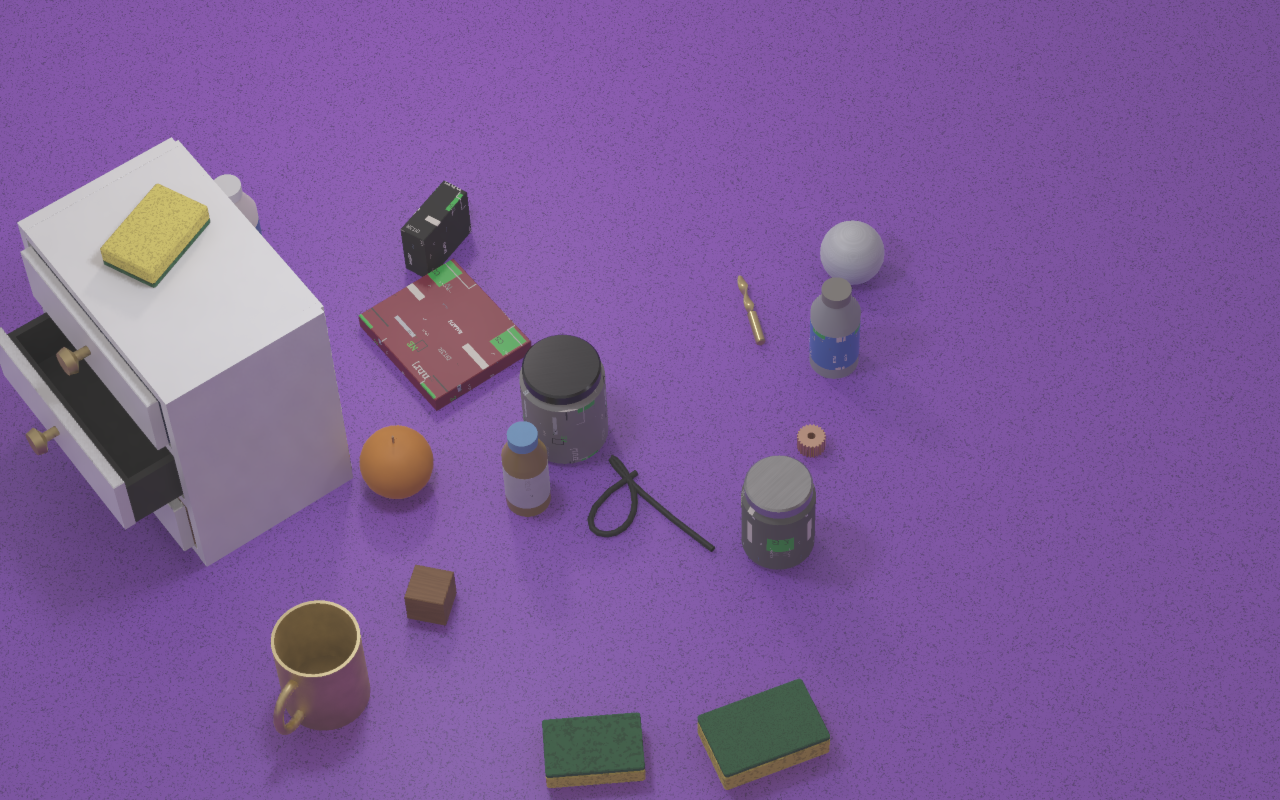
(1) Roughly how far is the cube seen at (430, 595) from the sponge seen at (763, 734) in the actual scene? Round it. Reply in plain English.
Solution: Straight-line distance, the cube seen at (430, 595) to the sponge seen at (763, 734): 0.4 m.
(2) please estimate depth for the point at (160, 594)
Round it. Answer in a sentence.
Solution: The point at (160, 594) lies at roughly 3.1 m from the camera.
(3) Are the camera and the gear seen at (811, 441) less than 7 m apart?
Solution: Yes
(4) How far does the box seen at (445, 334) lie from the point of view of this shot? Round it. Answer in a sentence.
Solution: The estimated depth of the box seen at (445, 334) from the camera is 3.3 m.
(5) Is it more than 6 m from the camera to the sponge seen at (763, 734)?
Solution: No
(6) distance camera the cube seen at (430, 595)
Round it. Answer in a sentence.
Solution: Relative to the camera, the cube seen at (430, 595) sits at a depth of 3.1 m.
